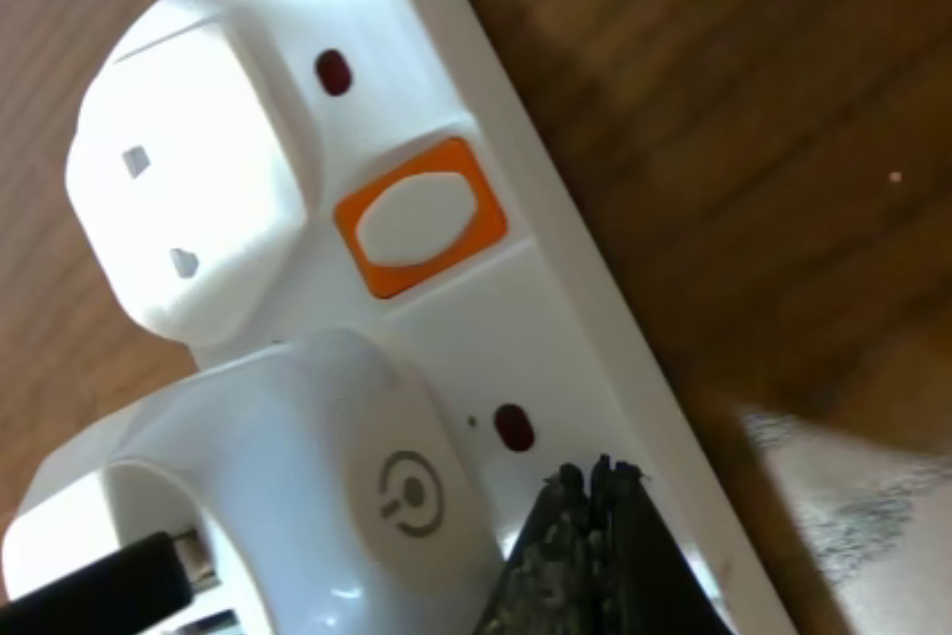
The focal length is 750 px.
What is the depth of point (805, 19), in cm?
10.0
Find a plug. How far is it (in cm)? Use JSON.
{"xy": [180, 173], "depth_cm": 11.3}
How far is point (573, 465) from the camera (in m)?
0.10
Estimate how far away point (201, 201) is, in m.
0.11
